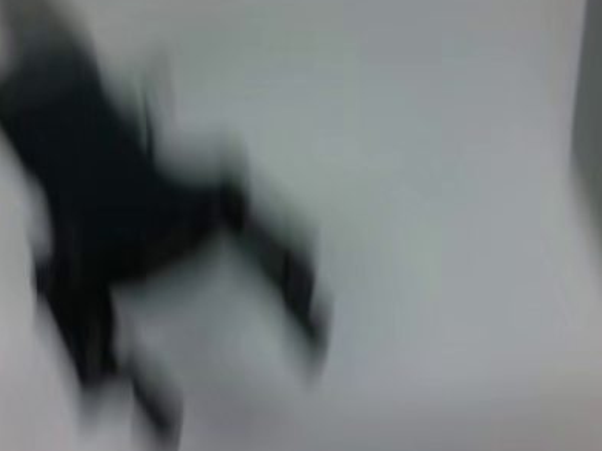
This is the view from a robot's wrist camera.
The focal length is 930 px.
more distant: the point at [515, 74] or the point at [548, 280]: the point at [515, 74]
distance from camera to the point at [595, 273]: 0.468 m
the point at [528, 296] depth from viewpoint: 0.463 m
the point at [339, 13] minus the point at [334, 245] depth: 0.124 m
depth reading for the point at [402, 28]: 0.601 m
direct distance the point at [595, 273]–the point at [528, 296]: 0.035 m
